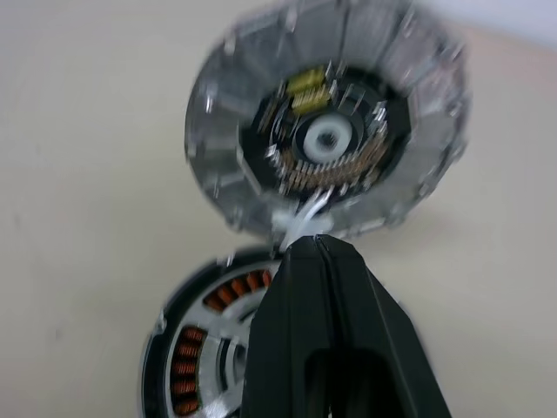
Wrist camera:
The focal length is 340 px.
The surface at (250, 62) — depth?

around 9.7 centimetres

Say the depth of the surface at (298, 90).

around 10.6 centimetres

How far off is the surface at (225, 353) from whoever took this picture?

around 11.6 centimetres

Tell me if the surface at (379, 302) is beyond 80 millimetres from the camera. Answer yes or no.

no

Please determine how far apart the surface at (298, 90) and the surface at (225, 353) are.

around 8.9 centimetres

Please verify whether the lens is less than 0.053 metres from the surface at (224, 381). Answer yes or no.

no

